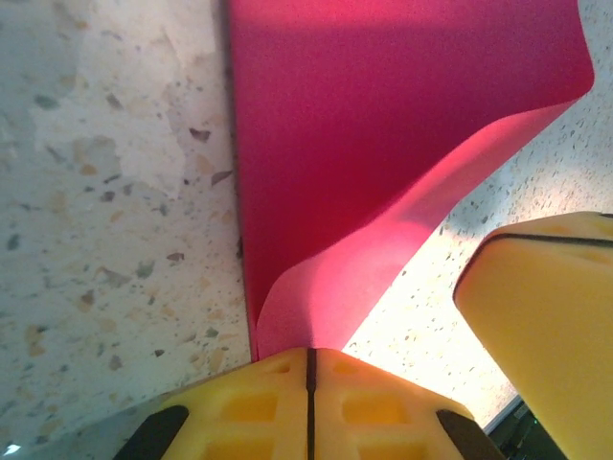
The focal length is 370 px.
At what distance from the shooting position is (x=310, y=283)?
8.2cm

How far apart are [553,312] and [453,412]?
0.022m

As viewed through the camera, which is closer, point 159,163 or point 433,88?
point 159,163

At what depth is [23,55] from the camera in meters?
0.039

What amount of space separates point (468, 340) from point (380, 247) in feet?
0.384

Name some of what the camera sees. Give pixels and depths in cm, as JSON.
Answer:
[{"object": "sheet", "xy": [383, 125], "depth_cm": 7.7}]

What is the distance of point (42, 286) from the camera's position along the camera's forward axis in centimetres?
4.8

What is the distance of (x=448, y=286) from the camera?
13.9 cm

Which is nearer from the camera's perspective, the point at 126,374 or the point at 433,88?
the point at 126,374

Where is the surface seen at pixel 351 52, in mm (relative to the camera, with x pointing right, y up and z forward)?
(8, 32, 67)

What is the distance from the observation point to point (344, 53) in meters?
0.066

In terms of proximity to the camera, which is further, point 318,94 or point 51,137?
point 318,94

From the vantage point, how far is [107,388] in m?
0.061

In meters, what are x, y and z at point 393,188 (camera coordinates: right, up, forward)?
(0.020, 0.009, 0.084)

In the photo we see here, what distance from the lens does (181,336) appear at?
67 mm

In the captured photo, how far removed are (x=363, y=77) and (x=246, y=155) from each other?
2.8 cm

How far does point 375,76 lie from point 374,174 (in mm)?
20

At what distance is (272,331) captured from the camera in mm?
81
